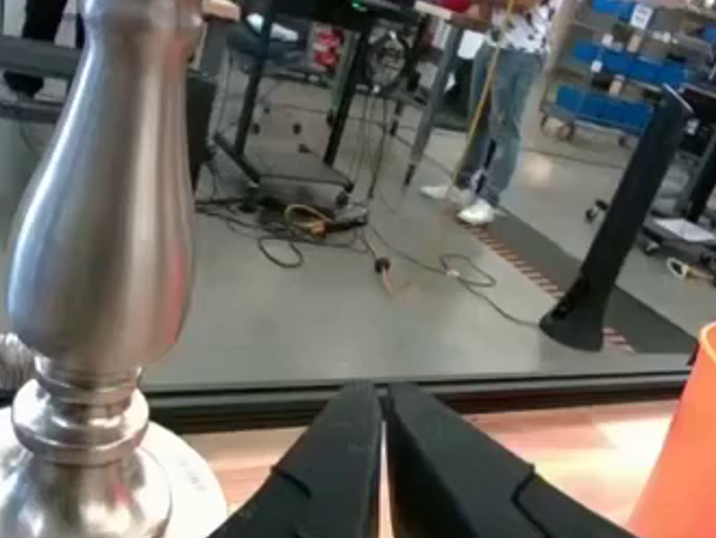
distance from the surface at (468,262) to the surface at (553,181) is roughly 1.95 metres
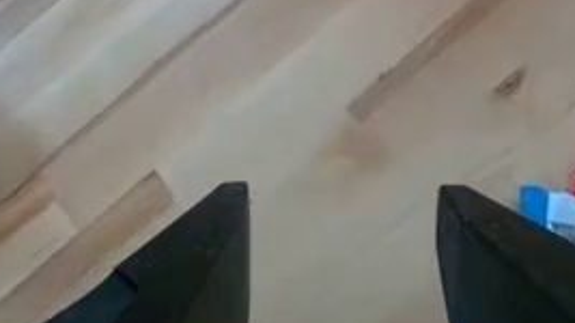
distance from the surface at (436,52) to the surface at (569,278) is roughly 0.29 metres
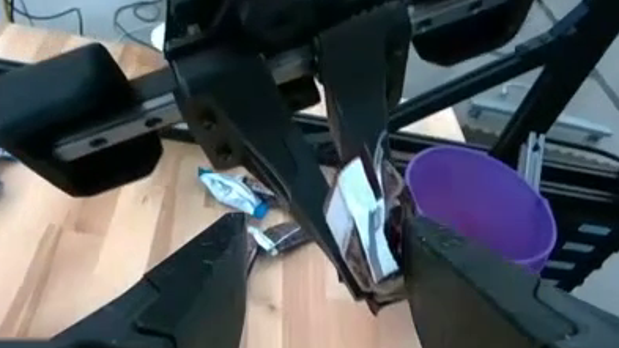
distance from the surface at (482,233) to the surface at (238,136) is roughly 0.45 metres
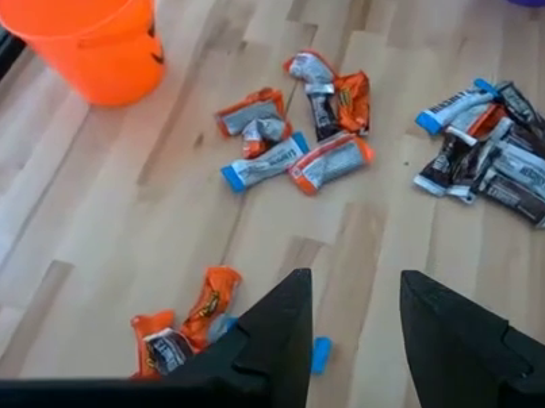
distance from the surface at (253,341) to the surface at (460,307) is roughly 0.04 metres
